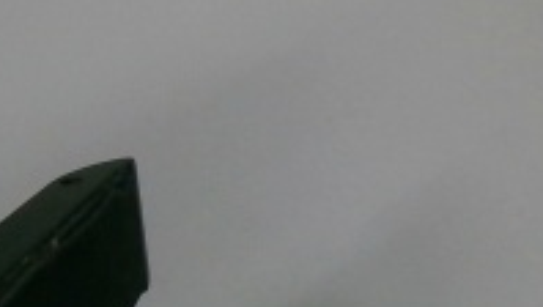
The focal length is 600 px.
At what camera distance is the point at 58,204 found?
0.081 m

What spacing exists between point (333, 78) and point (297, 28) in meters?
0.027

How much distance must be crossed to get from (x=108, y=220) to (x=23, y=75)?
13.4 cm

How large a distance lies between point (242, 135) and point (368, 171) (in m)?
0.040

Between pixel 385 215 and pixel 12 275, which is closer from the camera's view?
pixel 12 275

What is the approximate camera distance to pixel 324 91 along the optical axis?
0.196 metres

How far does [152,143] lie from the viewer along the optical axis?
184 mm

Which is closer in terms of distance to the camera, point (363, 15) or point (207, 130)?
point (207, 130)

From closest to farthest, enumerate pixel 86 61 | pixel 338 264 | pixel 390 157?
pixel 338 264, pixel 390 157, pixel 86 61

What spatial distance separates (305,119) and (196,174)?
0.127 feet

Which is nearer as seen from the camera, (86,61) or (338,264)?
(338,264)

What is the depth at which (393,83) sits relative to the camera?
19.9 centimetres

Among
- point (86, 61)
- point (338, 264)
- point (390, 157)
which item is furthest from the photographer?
point (86, 61)

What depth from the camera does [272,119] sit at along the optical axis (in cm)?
19.0

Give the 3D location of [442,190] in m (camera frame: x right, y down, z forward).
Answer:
(0.051, 0.011, 0.172)

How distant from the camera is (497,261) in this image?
15.8 centimetres

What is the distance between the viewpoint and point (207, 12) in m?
0.220

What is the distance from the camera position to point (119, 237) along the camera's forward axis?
0.288ft

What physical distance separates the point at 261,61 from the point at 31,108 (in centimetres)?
7.3

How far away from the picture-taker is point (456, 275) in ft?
0.513

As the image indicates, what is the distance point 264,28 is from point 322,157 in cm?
6.0

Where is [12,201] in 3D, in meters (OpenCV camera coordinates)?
(-0.070, 0.013, 0.172)

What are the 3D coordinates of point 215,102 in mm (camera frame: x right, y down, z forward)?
(-17, -16, 193)
